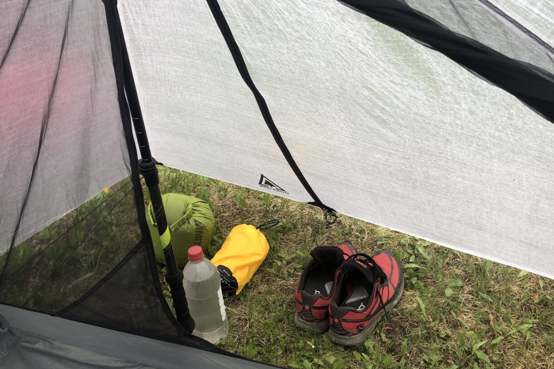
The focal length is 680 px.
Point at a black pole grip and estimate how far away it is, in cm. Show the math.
Position in the image: (177, 291)
Edge pixels: (167, 245), (189, 333)
Apparent size = sqrt((189 - 167)**2 + (333 - 245)**2) = 91 px
Real size ~ 18.2 cm
Depth = focal length * real size / apparent size = 680 * 18.2 / 91 = 136.0 cm
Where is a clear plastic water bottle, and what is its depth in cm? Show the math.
Position in the image: (205, 297)
Edge pixels: (193, 247), (215, 343)
Apparent size = sqrt((215 - 193)**2 + (343 - 247)**2) = 98 px
Real size ~ 21.9 cm
Depth = focal length * real size / apparent size = 680 * 21.9 / 98 = 152.0 cm
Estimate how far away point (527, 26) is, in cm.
100.5
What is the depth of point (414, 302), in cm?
161.9
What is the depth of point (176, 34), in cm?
148.6
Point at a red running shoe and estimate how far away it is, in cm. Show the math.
Position in the image: (363, 295)
Edge pixels: (336, 342), (388, 252)
Apparent size = sqrt((388 - 336)**2 + (342 - 252)**2) = 104 px
Real size ~ 23.8 cm
Depth = focal length * real size / apparent size = 680 * 23.8 / 104 = 155.6 cm
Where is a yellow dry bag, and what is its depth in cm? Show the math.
Position in the image: (240, 257)
Edge pixels: (223, 294), (254, 226)
Apparent size = sqrt((254 - 223)**2 + (294 - 226)**2) = 75 px
Real size ~ 18.5 cm
Depth = focal length * real size / apparent size = 680 * 18.5 / 75 = 167.7 cm
